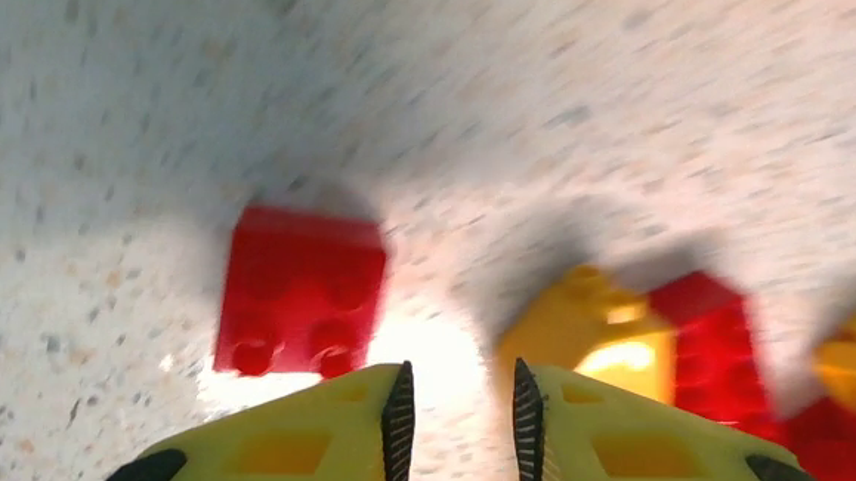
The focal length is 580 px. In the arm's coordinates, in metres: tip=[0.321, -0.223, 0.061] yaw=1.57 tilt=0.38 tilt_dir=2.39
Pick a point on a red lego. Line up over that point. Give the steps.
Red lego: pixel (303, 271)
Going straight down, the gripper lands at: (413, 284)
Offset right in the image ≈ -0.025 m
Offset up in the image ≈ 0.012 m
Image right, in the arm's axes = (cos(yaw), sin(yaw)) = (cos(1.57), sin(1.57)) = (0.001, 1.000)
Image up, in the arm's axes = (-sin(yaw), cos(yaw)) = (-1.000, 0.001)
Move = offset right · image right + offset up · image up = -0.025 · (0.001, 1.000) + 0.012 · (-1.000, 0.001) = (-0.012, -0.025) m
Goal = tip + move = (0.321, -0.223) + (-0.012, -0.025) = (0.309, -0.248) m
Length of the move = √((-0.012)² + (-0.025)²) = 0.028 m
Lined up before moving (within 0.02 m)? 0.028 ≥ 0.02, so no
